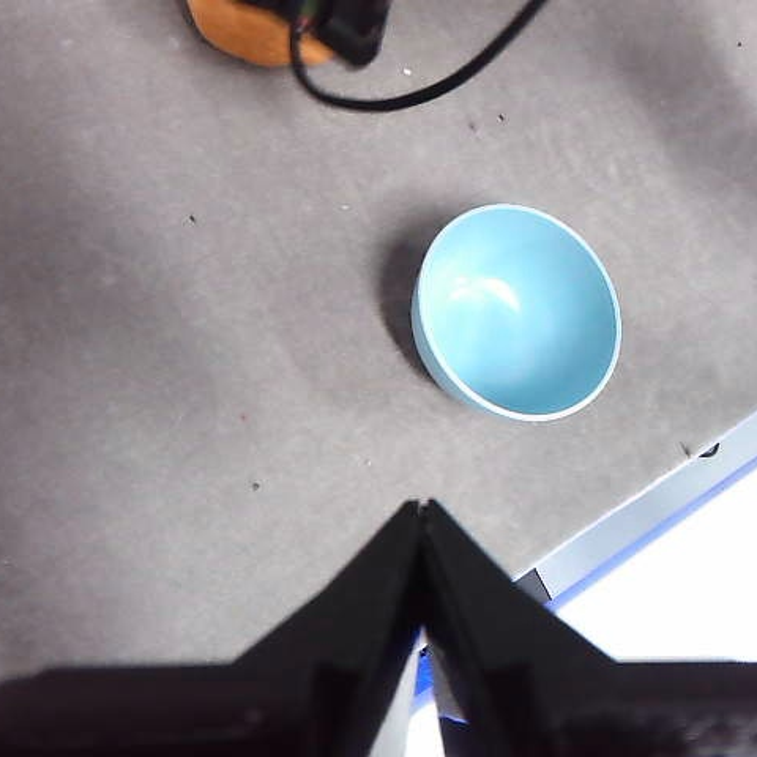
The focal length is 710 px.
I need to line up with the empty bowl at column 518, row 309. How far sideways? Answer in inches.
Looks like 2 inches right.
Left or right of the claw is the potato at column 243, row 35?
Confirmed: left.
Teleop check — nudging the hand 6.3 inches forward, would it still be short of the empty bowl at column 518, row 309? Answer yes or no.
yes
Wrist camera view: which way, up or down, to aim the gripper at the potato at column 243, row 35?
Shift up.
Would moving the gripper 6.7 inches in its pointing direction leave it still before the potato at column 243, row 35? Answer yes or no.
yes
